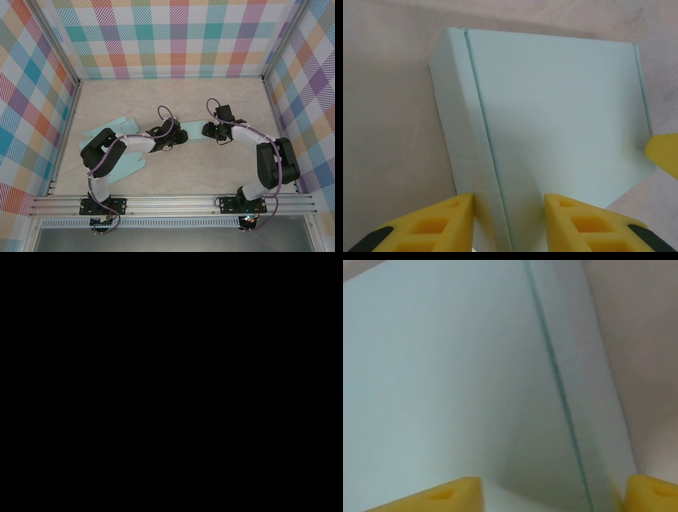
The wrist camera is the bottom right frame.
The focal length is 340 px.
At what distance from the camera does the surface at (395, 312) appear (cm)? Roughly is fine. 12 cm
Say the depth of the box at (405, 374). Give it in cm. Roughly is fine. 12 cm
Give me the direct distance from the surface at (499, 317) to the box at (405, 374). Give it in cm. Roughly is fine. 4 cm
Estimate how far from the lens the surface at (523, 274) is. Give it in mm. 92 mm
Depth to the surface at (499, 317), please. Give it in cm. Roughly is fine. 10 cm
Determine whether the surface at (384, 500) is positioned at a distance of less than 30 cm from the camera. Yes
